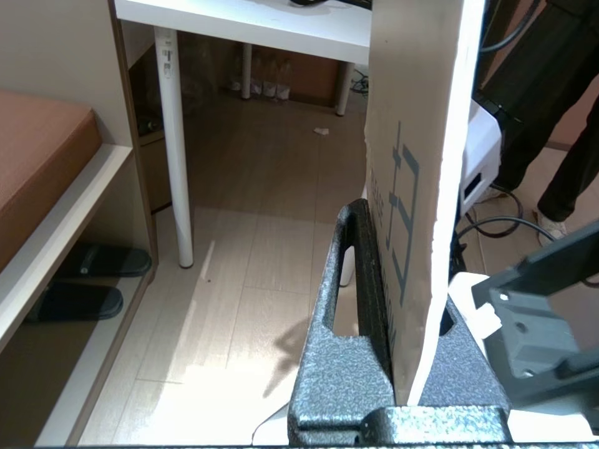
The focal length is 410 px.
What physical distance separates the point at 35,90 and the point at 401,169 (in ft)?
3.086

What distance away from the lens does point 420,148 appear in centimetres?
6.8

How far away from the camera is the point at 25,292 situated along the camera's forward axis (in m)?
0.610

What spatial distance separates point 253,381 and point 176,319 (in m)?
0.261

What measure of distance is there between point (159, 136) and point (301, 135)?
0.737 metres

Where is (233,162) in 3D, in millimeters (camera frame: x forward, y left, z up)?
(1579, 248, 237)

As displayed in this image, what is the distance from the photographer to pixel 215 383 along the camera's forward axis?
97.1 centimetres

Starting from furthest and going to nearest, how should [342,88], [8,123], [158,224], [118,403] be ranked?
1. [342,88]
2. [158,224]
3. [118,403]
4. [8,123]

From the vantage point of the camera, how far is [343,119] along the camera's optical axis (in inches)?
76.52

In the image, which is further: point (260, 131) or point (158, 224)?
point (260, 131)

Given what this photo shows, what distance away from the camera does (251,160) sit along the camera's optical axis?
160.1cm

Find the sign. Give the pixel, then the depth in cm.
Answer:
(416,188), 6.9 cm

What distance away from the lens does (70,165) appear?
0.772m

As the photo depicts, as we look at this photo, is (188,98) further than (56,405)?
Yes

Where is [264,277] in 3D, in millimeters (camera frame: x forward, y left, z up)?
(1215, 101, -155)

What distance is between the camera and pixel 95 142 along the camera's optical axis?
850 millimetres

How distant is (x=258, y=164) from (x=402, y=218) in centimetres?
153.7

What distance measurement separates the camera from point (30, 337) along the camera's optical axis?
0.928m
